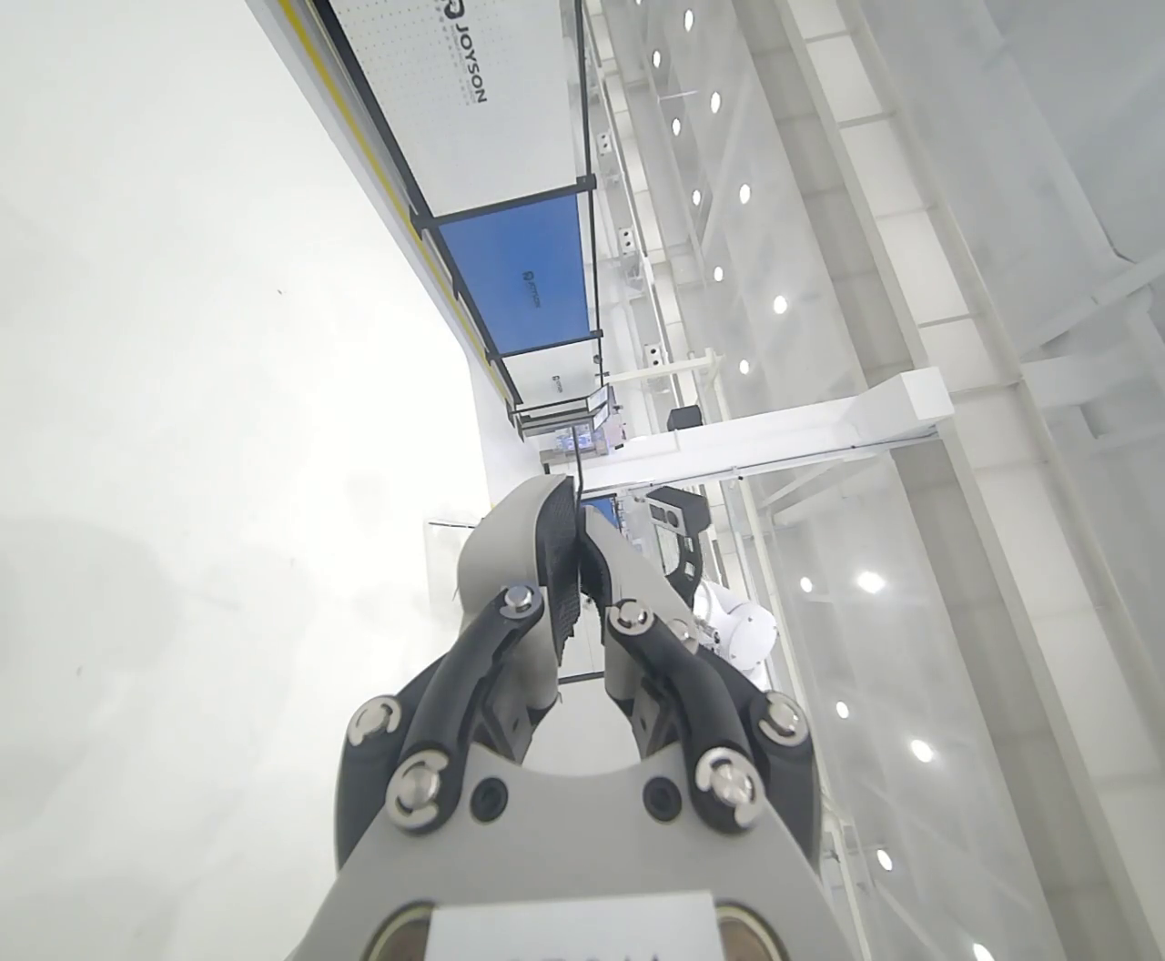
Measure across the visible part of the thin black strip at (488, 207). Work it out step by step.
Actual span: about 99.9 cm
Edge pixels: (418, 225), (596, 180)
Span in the image = sqrt((596 - 418)^2 + (225 - 180)^2) = 184 px
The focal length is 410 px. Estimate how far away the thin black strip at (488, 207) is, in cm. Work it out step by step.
Distance = focal length * actual span / span in the image = 410 * 99.9 / 184 = 222.6 cm
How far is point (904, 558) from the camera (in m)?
3.366
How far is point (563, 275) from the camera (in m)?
2.792
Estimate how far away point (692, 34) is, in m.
4.347
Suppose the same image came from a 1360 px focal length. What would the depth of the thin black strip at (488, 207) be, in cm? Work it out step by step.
Distance = focal length * actual span / span in the image = 1360 * 99.9 / 184 = 738.4 cm
